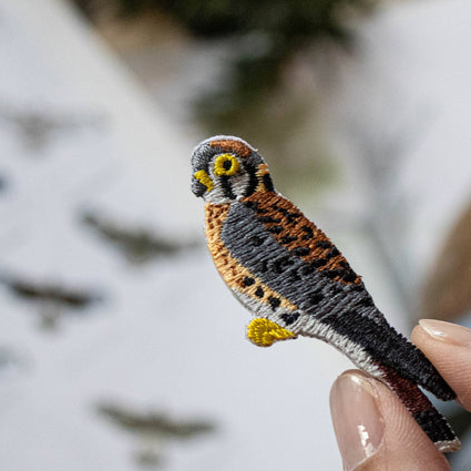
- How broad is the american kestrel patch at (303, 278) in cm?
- 1.6 cm
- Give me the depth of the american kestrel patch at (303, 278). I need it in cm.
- 11.4 cm
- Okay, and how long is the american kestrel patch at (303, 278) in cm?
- 5.4 cm
